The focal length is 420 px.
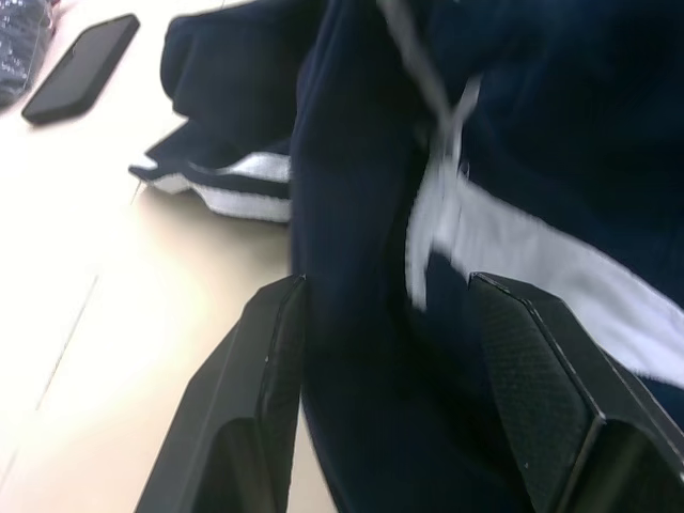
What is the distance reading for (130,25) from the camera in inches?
15.27

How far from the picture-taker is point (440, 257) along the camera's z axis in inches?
5.64

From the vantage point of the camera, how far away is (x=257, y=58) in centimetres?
18.5

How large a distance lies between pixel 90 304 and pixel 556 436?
0.218 metres

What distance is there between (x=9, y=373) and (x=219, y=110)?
16.4cm

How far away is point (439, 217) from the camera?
15.1 centimetres

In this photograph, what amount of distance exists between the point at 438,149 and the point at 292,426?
0.375ft

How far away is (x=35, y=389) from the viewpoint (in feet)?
0.629

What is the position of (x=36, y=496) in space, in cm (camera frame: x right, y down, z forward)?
(-11.8, 9.3, 16.1)

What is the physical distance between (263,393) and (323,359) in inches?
1.53

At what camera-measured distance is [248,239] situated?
7.75 inches

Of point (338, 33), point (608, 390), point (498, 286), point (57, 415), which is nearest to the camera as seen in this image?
point (608, 390)

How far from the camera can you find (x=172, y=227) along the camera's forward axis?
222 millimetres

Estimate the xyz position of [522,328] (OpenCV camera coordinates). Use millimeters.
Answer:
(31, 12, 73)

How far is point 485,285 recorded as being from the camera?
9.1 cm

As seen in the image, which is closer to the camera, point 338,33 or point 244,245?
point 338,33

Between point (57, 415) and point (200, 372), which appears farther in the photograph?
point (57, 415)

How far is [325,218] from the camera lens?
0.116m

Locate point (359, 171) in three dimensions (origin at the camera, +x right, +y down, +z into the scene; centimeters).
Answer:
(0.5, -2.6, 12.7)

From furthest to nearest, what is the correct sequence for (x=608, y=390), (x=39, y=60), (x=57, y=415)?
(x=39, y=60) > (x=57, y=415) > (x=608, y=390)

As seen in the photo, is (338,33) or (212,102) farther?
(212,102)

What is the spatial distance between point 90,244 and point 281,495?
8.70 inches

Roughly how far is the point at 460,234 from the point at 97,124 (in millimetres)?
300
